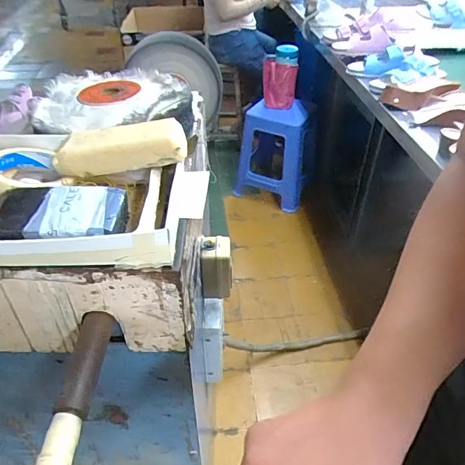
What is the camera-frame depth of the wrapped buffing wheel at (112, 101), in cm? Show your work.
Opposite edges: (32, 100), (192, 100)
Physical size across the view ≈ 22.6 cm
Size in the image = 192 - 32 = 160 px
Focal length ≈ 420 px
Depth = focal length × physical size / size in the image = 420 × 22.6 / 160 = 59.3 cm
